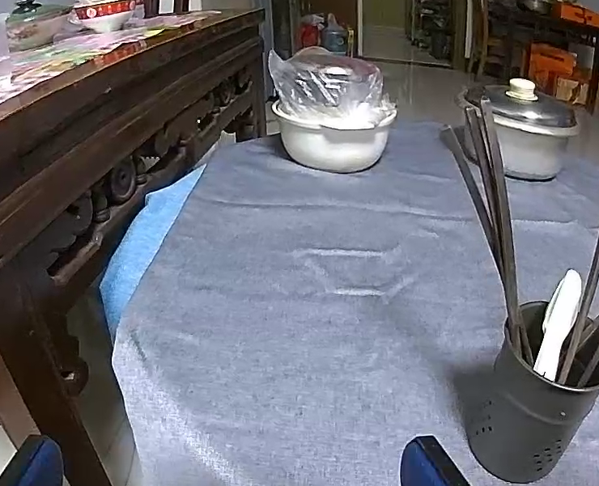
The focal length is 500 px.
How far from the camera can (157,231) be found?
0.563 m

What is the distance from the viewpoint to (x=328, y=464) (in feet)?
1.030

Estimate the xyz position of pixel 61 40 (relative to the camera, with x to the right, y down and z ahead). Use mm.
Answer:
(-440, -410, 827)

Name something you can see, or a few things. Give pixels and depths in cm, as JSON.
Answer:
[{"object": "round desk", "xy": [310, 272], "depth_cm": 50.3}]

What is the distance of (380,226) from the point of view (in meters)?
0.591

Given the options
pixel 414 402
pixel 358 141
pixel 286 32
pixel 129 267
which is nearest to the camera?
pixel 414 402

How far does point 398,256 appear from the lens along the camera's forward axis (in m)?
0.535

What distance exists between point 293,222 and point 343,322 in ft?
0.604

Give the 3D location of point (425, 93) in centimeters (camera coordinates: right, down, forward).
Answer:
(97.4, -114.8, 359.9)

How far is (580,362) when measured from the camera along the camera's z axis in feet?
0.948

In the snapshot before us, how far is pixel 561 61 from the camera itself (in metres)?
3.789

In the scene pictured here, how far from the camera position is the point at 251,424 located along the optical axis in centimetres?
34.1

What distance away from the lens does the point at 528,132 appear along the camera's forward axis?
67.1 cm

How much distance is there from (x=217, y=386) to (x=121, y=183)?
317mm

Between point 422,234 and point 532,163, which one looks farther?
point 532,163

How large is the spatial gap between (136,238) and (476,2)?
184.68 inches

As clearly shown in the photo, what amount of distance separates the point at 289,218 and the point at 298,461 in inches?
13.15

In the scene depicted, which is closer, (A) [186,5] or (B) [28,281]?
(B) [28,281]
